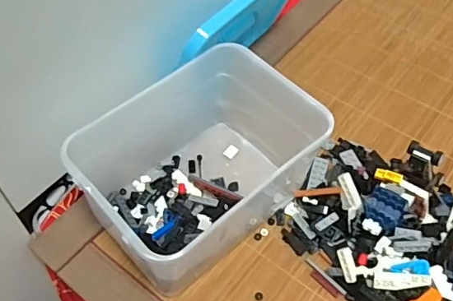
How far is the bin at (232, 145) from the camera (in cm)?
47.0
